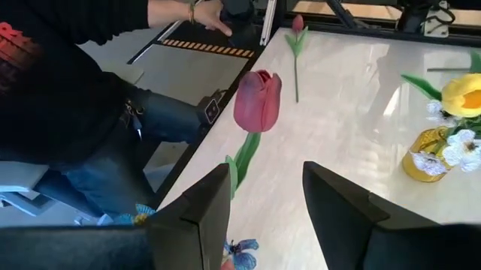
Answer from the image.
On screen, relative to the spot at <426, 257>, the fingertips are higher.
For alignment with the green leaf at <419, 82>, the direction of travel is right.
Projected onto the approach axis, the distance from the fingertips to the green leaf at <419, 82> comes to 141 mm.
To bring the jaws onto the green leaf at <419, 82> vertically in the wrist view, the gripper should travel 20 mm up.
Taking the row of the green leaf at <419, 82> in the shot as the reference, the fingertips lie below it.
